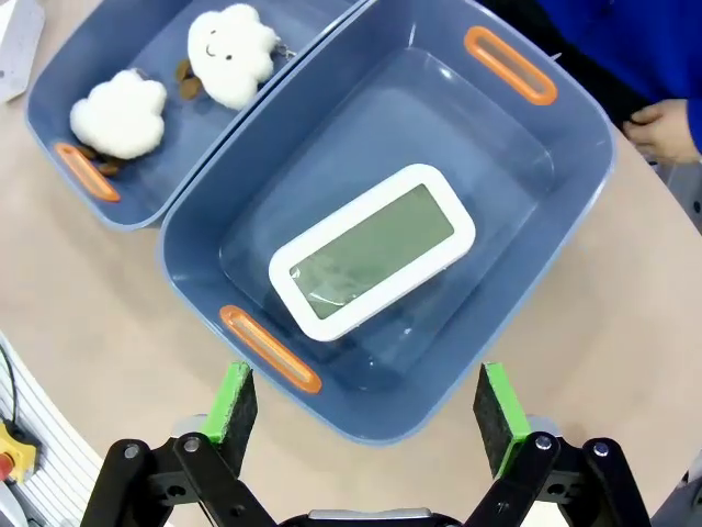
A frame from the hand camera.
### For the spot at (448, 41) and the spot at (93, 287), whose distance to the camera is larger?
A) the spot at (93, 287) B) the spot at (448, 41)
A)

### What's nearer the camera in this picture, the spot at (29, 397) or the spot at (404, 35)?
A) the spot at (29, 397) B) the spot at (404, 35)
B)

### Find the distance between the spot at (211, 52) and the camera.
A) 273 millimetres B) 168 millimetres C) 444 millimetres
A)

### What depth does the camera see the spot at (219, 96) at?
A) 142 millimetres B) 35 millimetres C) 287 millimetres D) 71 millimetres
C)

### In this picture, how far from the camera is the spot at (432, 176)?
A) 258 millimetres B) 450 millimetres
A)

